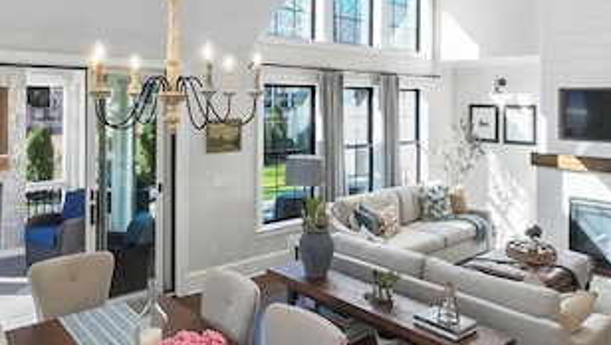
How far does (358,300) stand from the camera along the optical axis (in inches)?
131

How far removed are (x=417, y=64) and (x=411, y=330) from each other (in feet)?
17.7

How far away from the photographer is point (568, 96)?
6.44 m

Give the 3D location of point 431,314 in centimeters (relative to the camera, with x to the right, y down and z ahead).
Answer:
(68, 75, 308)

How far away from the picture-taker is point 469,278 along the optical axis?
3340 mm

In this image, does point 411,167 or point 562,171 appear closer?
point 562,171

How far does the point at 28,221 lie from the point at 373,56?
479 centimetres

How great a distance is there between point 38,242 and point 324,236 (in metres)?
3.75

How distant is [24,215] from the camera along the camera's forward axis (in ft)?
23.1

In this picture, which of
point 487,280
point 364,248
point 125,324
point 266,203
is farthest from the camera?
point 266,203

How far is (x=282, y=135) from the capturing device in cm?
627

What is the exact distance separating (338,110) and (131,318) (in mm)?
4102

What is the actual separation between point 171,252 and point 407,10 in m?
4.77

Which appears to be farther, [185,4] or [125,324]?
[185,4]

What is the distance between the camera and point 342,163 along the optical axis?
6.54 metres

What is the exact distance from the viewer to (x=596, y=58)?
613cm

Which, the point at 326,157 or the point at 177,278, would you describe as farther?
the point at 326,157

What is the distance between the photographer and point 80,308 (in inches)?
127

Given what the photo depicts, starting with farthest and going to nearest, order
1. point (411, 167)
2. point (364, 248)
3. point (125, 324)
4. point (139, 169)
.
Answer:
point (411, 167)
point (139, 169)
point (364, 248)
point (125, 324)

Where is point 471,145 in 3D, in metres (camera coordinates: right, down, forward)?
(2.34, -0.42, 7.68)

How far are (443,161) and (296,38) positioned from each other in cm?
318

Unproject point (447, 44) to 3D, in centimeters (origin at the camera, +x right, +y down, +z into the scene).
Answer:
(205, -189, 765)

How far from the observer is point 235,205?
571 cm
